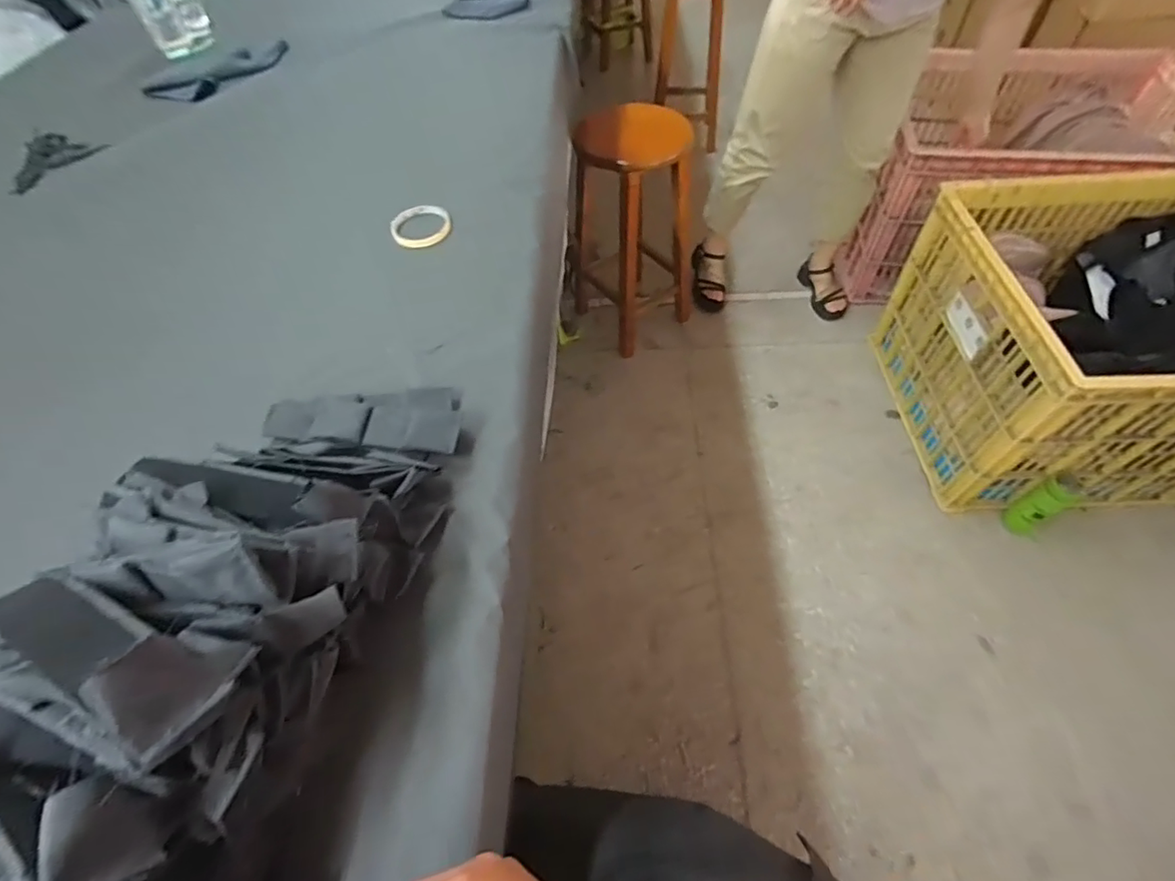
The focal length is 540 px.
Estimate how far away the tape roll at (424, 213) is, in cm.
78.6
